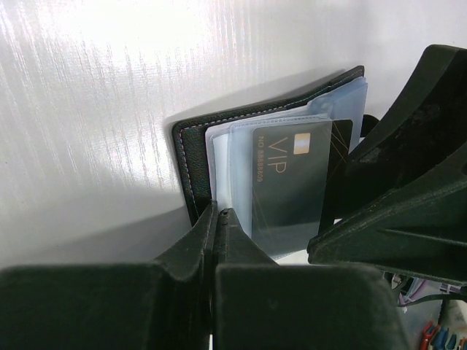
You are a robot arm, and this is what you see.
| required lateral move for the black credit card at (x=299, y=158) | right |
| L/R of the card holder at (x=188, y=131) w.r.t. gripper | left |
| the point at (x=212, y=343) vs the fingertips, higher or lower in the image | lower |
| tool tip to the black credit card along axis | 0.02 metres |
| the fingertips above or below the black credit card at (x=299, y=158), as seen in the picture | below |
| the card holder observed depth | 0.13 metres |
